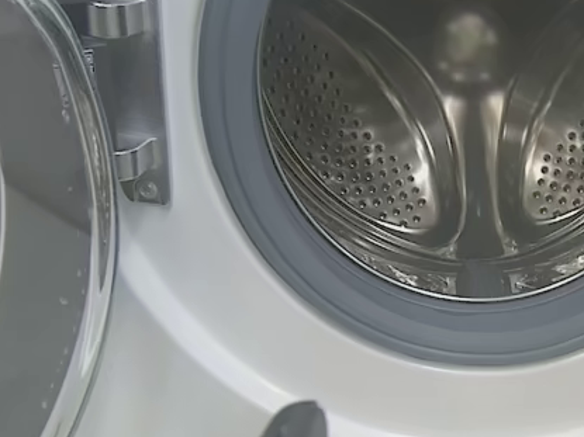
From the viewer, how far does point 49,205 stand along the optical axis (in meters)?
0.30

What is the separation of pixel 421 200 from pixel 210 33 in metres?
0.16

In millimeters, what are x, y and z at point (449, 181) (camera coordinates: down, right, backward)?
(-25, 103, -461)

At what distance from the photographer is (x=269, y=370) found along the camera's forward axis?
497 mm

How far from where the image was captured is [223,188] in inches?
17.99

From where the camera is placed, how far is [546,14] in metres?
0.41

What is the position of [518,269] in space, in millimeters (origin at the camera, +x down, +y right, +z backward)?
(33, 154, -464)

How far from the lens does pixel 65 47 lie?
0.27 m

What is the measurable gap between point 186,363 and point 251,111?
171 mm

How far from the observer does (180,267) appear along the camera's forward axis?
48.0cm

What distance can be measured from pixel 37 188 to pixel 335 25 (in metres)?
0.20

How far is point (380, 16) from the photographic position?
42.3 cm

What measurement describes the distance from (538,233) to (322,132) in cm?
15.6

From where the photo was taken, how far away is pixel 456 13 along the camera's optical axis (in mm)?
419

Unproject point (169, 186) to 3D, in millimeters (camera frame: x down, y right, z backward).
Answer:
(-17, -70, -459)

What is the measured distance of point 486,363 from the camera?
467 mm
